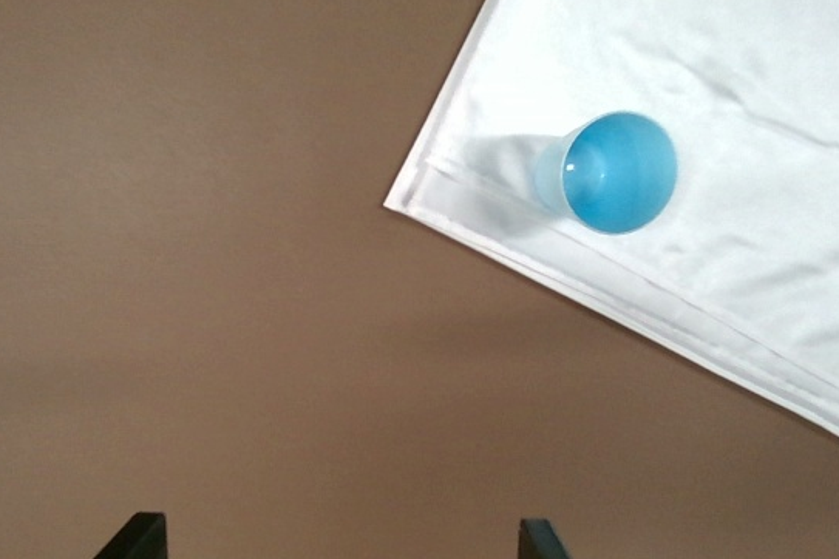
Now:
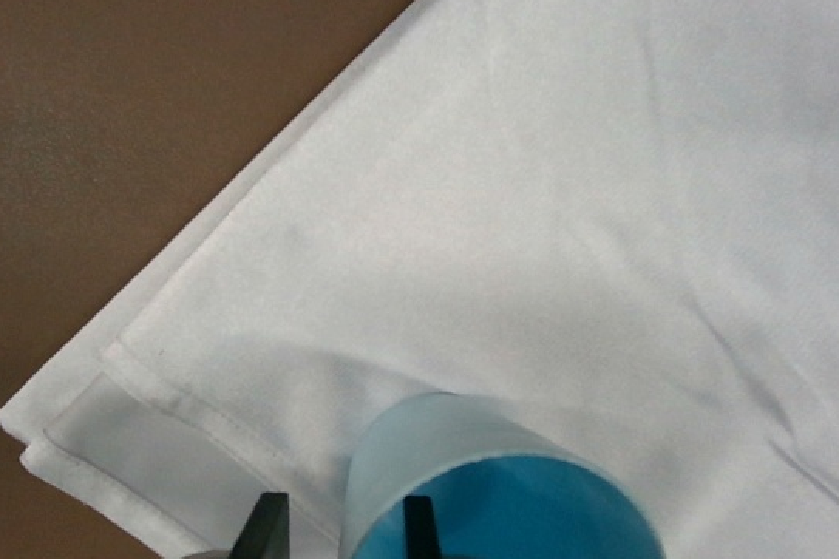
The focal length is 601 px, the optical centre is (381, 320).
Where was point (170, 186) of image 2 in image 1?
[425, 84]
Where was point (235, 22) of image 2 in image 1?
[431, 2]
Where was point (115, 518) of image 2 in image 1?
[446, 232]
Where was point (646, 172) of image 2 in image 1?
[631, 1]
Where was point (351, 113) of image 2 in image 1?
[492, 24]
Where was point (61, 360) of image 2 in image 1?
[403, 174]
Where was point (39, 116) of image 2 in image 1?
[366, 73]
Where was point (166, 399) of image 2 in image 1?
[451, 174]
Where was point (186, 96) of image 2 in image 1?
[421, 42]
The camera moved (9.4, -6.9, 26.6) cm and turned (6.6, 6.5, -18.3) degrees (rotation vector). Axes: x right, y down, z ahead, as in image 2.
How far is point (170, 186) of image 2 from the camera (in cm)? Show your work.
Match in image 1: (425, 84)
Lens distortion: small
With the camera's turn undone = (425, 84) rotated by (-6.6, -6.5, 18.3) degrees = (416, 175)
Shift in x = 416 − 170 = 246 px
Pixels from centre = 416 − 381 = 35 px
Depth = (focal length × move right − pixels from centre × move ahead) ÷ shift = (601 × 9.4 − 35 × 26.6) ÷ 246 = (5649.4 − 931) ÷ 246 = 4718.4 ÷ 246 = 19.2 cm
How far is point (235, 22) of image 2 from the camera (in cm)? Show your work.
Match in image 1: (431, 2)
Lens distortion: small
With the camera's turn undone = (431, 2) rotated by (-6.6, -6.5, 18.3) degrees = (444, 107)
Shift in x = 444 − 235 = 209 px
Pixels from centre = 444 − 381 = 63 px
Depth = (focal length × move right − pixels from centre × move ahead) ÷ shift = (601 × 9.4 − 63 × 26.6) ÷ 209 = (5649.4 − 1675.8) ÷ 209 = 3973.6 ÷ 209 = 19.0 cm
